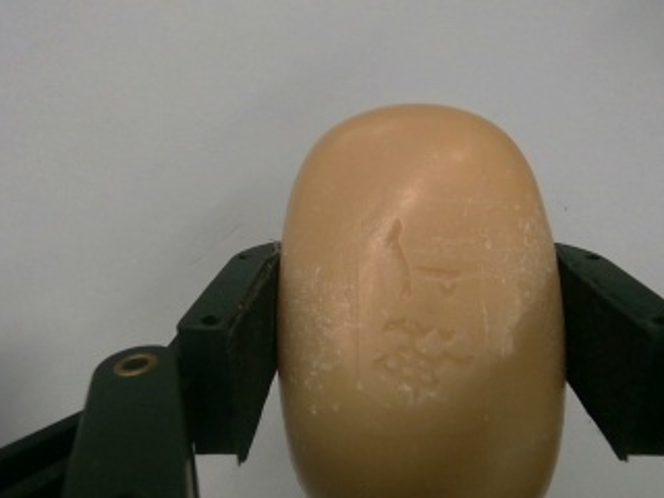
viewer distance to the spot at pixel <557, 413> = 7.6 cm
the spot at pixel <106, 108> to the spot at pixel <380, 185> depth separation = 14.4 cm
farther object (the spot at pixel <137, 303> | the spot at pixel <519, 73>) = the spot at pixel <519, 73>
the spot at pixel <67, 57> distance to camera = 24.1 cm
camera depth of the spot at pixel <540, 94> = 20.8 cm
